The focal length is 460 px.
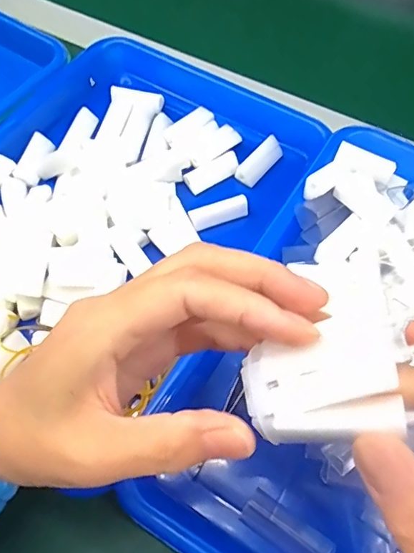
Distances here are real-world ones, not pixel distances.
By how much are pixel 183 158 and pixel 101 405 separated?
0.25m

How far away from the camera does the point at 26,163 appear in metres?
0.38

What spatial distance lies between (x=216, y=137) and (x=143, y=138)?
0.206ft

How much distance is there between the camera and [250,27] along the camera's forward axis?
7.582 feet

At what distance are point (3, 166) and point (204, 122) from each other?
6.59 inches

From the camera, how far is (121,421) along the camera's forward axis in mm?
168

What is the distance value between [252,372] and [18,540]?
18.8 centimetres

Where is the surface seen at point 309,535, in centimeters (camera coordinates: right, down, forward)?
(6.0, 15.2, 26.7)

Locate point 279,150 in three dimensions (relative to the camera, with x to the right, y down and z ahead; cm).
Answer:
(6.1, -10.6, 39.2)

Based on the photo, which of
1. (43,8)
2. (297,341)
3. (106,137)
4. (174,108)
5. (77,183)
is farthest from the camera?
(43,8)

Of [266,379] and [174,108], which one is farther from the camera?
[174,108]

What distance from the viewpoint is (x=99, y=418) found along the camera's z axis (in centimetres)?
16.8

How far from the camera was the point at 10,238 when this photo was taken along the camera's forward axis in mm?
352

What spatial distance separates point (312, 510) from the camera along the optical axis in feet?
0.89

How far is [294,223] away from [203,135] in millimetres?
117

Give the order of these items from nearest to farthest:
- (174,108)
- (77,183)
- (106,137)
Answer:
1. (77,183)
2. (106,137)
3. (174,108)

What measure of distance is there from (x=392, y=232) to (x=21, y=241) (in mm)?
272

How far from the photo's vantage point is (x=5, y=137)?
1.278 feet

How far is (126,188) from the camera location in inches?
14.09

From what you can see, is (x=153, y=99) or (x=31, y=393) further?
(x=153, y=99)

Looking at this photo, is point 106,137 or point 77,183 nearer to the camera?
point 77,183

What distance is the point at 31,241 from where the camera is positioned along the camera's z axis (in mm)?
348

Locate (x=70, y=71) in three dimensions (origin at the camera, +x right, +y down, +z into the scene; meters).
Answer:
(-0.124, -0.185, 0.425)
